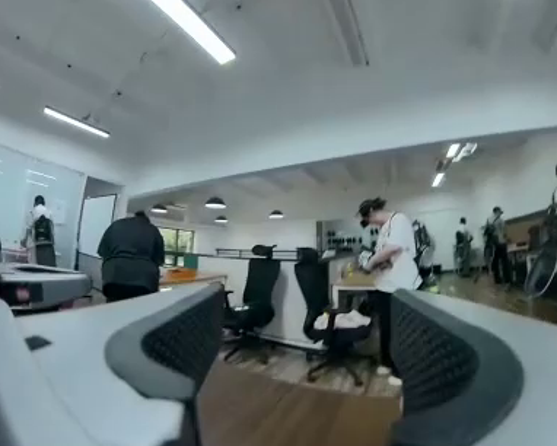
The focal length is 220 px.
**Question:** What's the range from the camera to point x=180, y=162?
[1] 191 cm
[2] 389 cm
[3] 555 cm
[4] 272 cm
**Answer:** 2

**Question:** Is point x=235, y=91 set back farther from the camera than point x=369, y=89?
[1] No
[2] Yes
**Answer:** 2

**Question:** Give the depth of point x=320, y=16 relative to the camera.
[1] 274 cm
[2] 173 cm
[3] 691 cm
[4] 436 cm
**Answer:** 2

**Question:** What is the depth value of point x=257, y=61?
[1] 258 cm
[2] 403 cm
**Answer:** 1

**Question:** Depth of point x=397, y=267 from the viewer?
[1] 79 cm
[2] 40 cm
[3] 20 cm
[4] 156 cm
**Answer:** 4

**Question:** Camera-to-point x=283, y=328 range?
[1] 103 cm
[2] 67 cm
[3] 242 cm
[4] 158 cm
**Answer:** 3

